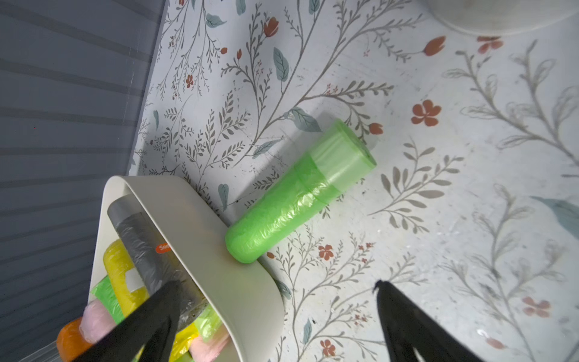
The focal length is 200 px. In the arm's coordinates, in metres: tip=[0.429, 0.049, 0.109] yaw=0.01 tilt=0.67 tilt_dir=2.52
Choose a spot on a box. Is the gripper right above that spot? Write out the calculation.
Box: pixel (200, 226)
Spot straight below the gripper: (341, 232)
Gap right in the image ~ -0.135 m
Gap up in the image ~ -0.008 m, after correcting for the viewing angle (in raw pixels, the point is above the landing spot)
Image right, in the arm's axes = (cos(yaw), sin(yaw)) = (cos(0.01), sin(0.01)) = (1.000, 0.010)
Image up, in the arm's axes = (-sin(yaw), cos(yaw)) = (-0.010, 1.000)
Move = gap right * image right + gap up * image up = -0.135 * (1.000, 0.010) + (-0.008) * (-0.010, 1.000) = (-0.135, -0.009) m
New position = tip + move = (0.429, 0.049) + (-0.135, -0.009) = (0.294, 0.040) m
Distance to move = sqrt((-0.135)**2 + (-0.009)**2) = 0.135 m
Lined up (within 0.02 m)? 0.135 >= 0.02, so no
